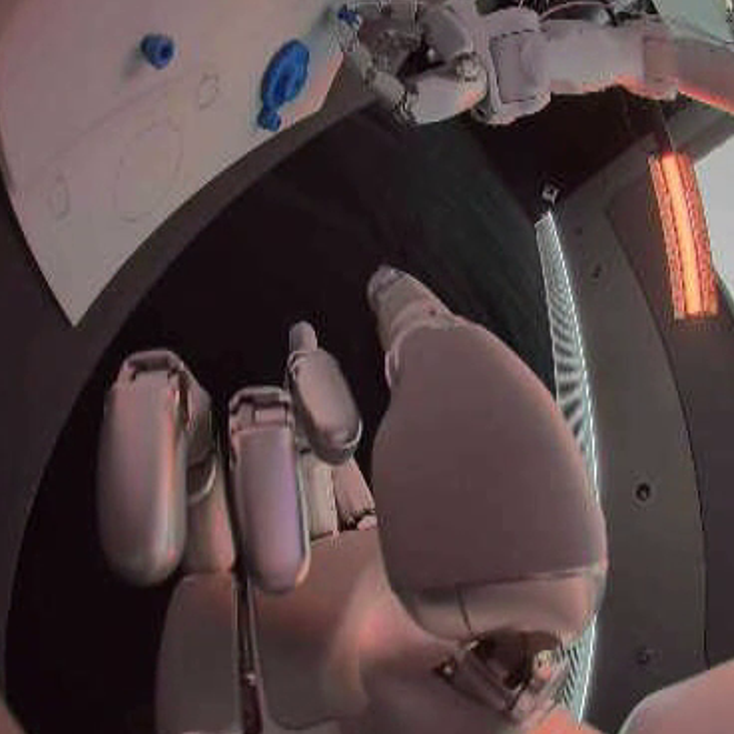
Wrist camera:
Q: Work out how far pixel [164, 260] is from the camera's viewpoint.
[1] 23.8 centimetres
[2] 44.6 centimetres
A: 1
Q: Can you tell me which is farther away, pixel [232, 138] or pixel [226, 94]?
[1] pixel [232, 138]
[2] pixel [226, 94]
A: 1
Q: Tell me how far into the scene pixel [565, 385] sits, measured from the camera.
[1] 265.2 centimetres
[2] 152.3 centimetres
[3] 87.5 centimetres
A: 2
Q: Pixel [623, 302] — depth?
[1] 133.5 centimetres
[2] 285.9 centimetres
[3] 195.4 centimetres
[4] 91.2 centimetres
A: 1
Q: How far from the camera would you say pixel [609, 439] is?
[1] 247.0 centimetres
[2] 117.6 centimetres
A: 2
